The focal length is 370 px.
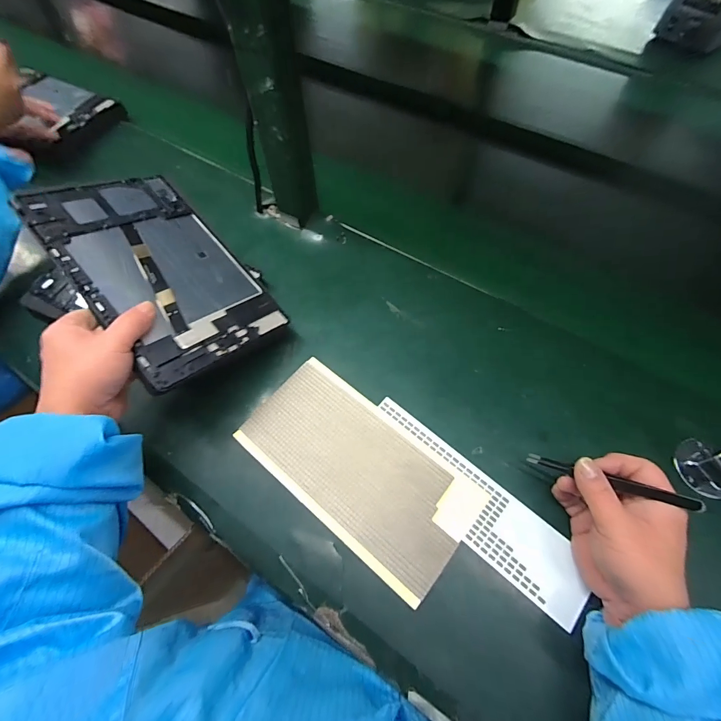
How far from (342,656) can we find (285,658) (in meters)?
0.06

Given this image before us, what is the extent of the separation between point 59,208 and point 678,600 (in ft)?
2.02

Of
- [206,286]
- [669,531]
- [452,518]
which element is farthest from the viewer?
[206,286]

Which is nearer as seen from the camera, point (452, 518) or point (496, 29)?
point (452, 518)

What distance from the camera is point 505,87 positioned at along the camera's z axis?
87.0 centimetres

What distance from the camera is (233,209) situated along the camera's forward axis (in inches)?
20.84

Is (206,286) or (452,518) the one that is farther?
(206,286)

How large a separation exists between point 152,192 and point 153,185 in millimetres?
11

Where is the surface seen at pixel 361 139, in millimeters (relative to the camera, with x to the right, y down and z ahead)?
(2, -439, 730)

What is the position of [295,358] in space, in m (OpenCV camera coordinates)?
(-0.076, -0.003, 0.425)

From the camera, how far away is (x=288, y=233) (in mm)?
509

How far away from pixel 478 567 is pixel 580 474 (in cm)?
12.1

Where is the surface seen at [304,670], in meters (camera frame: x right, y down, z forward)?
(-0.041, 0.228, 0.271)

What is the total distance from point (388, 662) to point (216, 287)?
0.38 metres

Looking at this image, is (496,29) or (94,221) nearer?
(94,221)

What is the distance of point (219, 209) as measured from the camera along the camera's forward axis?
0.53 meters

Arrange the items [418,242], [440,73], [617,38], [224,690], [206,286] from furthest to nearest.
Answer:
[440,73], [617,38], [418,242], [206,286], [224,690]

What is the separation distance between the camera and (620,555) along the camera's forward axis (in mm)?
273

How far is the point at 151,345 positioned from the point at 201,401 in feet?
0.32

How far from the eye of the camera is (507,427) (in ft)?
1.25

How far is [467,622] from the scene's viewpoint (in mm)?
312

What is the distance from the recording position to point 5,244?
1.451 feet

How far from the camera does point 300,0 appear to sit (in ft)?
3.24
